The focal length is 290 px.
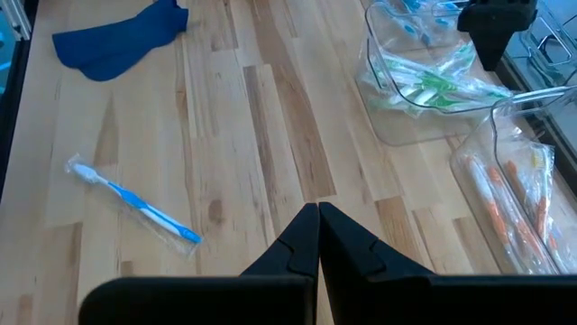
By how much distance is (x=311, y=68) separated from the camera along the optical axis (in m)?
0.462

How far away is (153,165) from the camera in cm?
37.8

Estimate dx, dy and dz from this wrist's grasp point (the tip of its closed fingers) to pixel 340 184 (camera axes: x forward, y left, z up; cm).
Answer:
(27.2, -5.0, -1.0)

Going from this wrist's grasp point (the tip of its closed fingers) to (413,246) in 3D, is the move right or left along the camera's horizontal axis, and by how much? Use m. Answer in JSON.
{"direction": "right", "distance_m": 0.134}

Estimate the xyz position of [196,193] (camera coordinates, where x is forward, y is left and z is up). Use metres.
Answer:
(0.366, 0.121, -0.039)

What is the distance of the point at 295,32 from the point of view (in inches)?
19.39

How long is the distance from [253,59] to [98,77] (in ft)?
0.762

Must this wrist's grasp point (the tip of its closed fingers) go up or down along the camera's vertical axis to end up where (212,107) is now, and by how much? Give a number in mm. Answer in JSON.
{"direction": "up", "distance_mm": 97}

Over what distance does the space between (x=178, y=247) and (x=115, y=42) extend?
331mm

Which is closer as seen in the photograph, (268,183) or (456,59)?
(268,183)

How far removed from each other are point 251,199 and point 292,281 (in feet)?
1.108

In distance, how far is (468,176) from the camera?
39.1 centimetres

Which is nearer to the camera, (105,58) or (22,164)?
(22,164)

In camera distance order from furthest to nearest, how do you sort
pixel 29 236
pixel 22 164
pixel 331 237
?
pixel 22 164 > pixel 29 236 > pixel 331 237

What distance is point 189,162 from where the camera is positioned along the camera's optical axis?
0.383 meters

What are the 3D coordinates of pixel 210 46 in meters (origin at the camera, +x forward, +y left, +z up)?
(0.470, 0.135, 0.187)

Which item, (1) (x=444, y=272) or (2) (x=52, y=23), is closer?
(1) (x=444, y=272)

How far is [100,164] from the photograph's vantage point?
0.375 metres

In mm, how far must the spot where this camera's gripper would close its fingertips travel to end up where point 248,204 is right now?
265

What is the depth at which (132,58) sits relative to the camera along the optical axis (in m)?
0.447

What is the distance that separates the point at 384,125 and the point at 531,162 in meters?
0.194

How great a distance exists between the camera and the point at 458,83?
41.3cm

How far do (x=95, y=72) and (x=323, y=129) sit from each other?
13.81 inches

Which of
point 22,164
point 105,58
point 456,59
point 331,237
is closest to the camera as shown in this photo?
point 331,237

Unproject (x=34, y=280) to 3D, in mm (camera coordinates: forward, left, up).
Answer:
(314, 282, -128)

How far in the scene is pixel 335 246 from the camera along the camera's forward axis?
7.6cm

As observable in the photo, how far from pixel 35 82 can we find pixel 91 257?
0.285 metres
